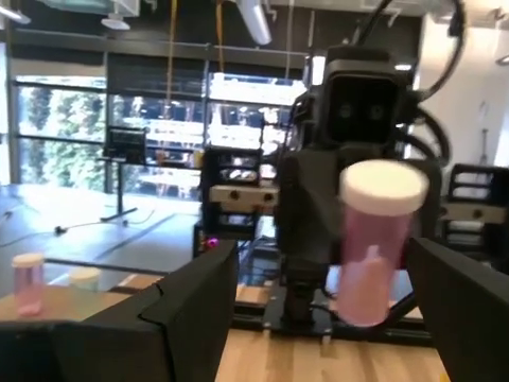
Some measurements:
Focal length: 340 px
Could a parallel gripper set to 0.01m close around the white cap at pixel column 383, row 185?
no

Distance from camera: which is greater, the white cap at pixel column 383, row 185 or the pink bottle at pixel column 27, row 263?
the pink bottle

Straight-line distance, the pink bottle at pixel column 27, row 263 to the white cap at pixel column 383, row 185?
around 38.1cm

